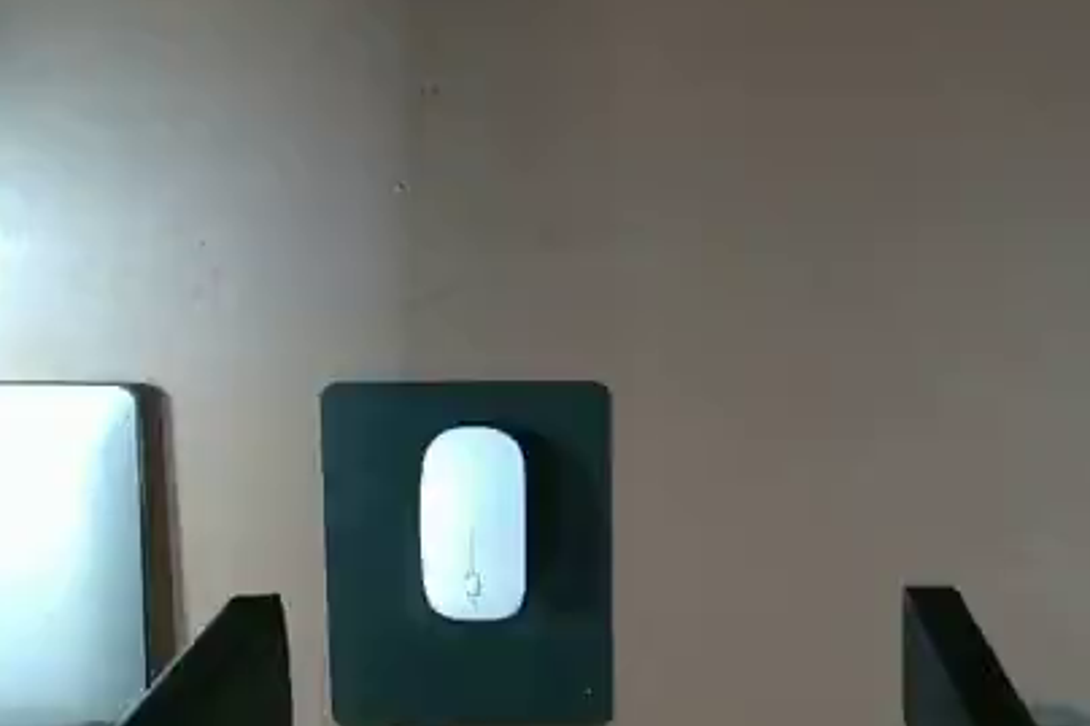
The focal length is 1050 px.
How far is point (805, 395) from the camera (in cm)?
58.7
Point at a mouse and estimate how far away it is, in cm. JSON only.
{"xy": [473, 519], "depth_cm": 56.5}
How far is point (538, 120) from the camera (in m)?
0.57
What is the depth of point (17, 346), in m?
0.58
